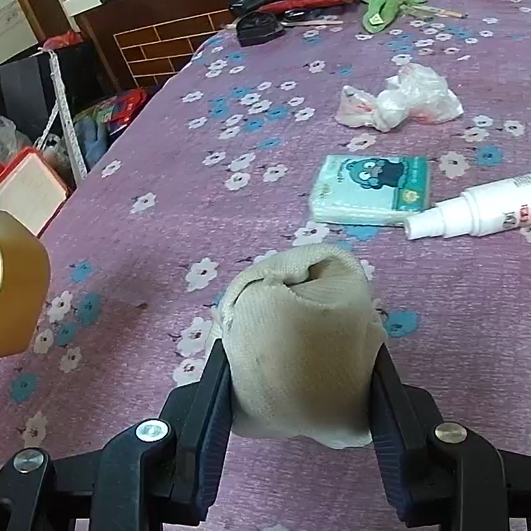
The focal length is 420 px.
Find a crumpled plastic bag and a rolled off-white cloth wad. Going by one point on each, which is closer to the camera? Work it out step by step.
Crumpled plastic bag: pixel (399, 98), depth ≈ 30.3 cm
Rolled off-white cloth wad: pixel (304, 338), depth ≈ 9.7 cm
Depths: 9.7 < 30.3
Answer: rolled off-white cloth wad
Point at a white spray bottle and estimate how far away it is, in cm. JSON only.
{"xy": [488, 204], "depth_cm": 22.3}
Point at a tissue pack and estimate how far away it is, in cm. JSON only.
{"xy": [372, 197], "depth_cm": 25.9}
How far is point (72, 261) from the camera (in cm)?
31.5
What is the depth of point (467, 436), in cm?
7.4
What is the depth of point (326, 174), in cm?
28.1
